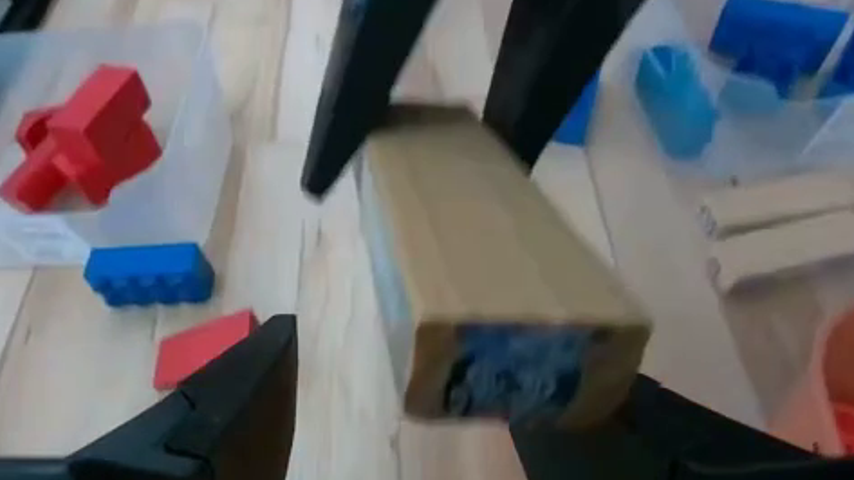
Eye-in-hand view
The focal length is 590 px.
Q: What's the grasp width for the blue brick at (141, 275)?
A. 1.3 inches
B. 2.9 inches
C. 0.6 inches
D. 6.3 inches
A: A.
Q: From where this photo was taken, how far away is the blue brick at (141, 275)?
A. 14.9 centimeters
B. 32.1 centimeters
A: B.
